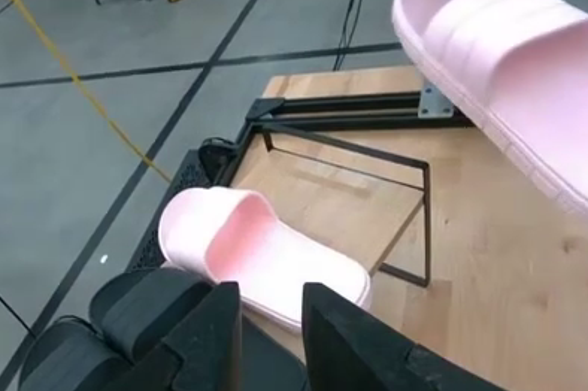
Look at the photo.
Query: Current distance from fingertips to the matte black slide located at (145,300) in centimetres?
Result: 32.9 cm.
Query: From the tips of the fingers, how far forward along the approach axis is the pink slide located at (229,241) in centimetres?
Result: 32.8 cm.
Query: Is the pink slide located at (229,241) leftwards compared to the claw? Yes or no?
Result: Yes.
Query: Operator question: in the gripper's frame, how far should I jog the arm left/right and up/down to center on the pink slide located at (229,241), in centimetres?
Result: Left by 1.3 cm; down by 11.6 cm.
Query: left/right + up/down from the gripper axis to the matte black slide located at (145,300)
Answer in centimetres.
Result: Left by 8.6 cm; down by 15.3 cm.
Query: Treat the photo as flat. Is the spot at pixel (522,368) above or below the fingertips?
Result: Below.
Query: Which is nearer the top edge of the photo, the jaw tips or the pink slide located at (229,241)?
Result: The pink slide located at (229,241).
